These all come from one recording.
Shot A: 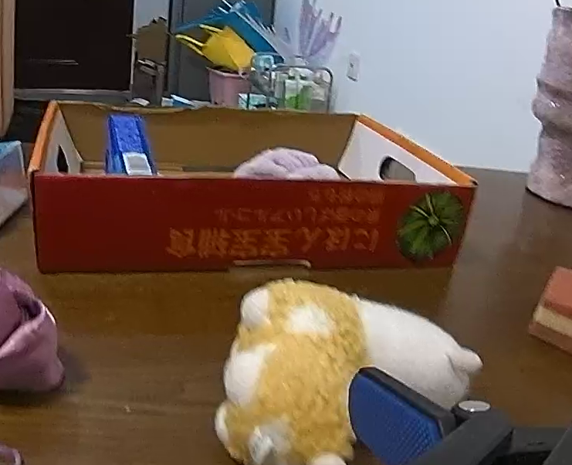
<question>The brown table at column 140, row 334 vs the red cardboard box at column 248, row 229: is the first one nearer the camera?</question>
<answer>yep</answer>
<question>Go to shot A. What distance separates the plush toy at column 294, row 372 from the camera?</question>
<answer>22.3 cm</answer>
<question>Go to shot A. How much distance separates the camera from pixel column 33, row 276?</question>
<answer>35.5 cm</answer>
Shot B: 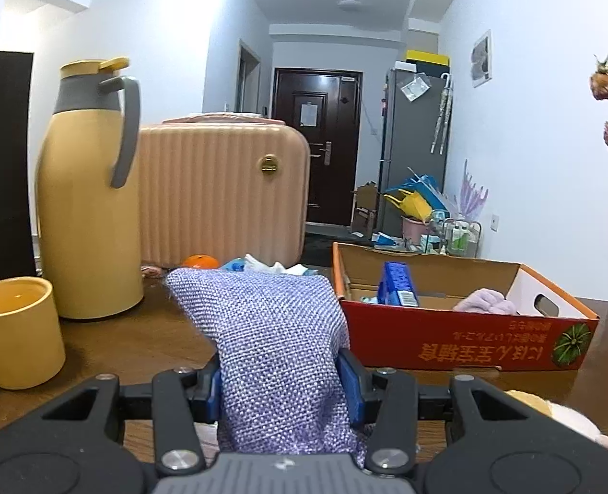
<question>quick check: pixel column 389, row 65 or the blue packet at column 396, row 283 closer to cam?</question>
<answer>the blue packet at column 396, row 283</answer>
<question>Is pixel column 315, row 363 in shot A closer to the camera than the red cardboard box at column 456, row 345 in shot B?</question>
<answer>yep</answer>
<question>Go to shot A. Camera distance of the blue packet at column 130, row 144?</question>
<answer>37.5 cm</answer>
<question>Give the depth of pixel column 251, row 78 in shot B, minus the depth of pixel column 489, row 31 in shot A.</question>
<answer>261.1 cm</answer>
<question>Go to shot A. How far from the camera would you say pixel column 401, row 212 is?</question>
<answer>42.3 cm</answer>
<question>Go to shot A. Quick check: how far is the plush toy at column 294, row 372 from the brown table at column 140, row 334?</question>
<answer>12.7 cm</answer>
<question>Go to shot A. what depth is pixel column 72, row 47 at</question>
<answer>440.8 cm</answer>
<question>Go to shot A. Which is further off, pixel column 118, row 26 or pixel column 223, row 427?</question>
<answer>pixel column 118, row 26</answer>
